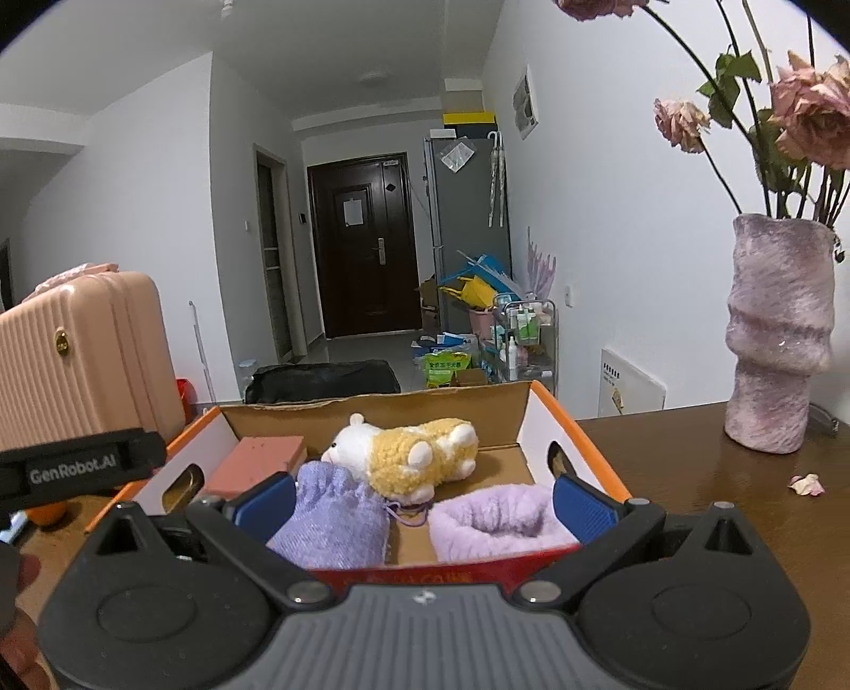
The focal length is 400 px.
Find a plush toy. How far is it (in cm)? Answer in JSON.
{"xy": [405, 460], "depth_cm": 29.2}
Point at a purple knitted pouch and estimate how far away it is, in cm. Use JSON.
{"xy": [511, 518], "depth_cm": 21.9}
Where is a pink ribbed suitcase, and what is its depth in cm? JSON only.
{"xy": [90, 317], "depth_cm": 27.4}
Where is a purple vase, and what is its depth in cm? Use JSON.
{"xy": [765, 384], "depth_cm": 29.1}
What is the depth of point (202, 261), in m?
2.273
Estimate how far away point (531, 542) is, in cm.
19.0
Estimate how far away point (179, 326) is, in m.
2.410
